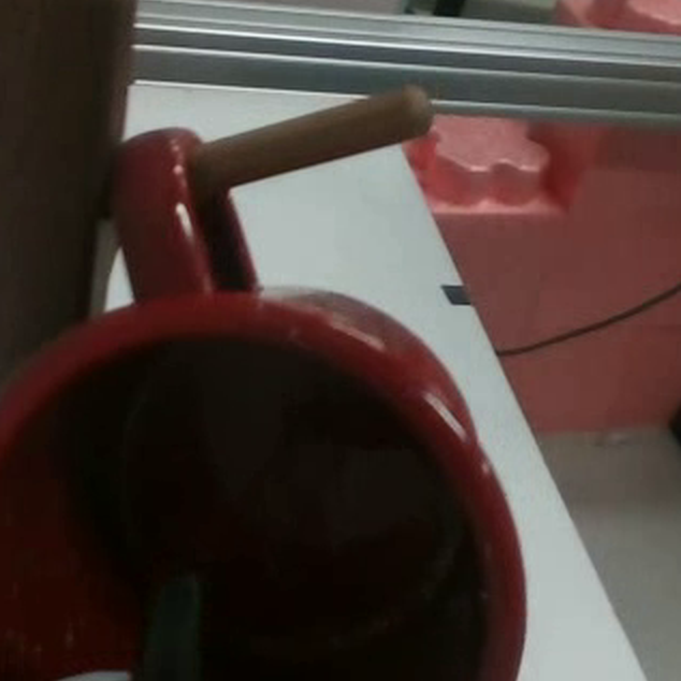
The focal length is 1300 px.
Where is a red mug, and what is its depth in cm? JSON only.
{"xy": [228, 430], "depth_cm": 27.6}
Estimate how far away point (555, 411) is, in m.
1.41
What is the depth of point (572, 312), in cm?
131.2
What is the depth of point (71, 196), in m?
0.23
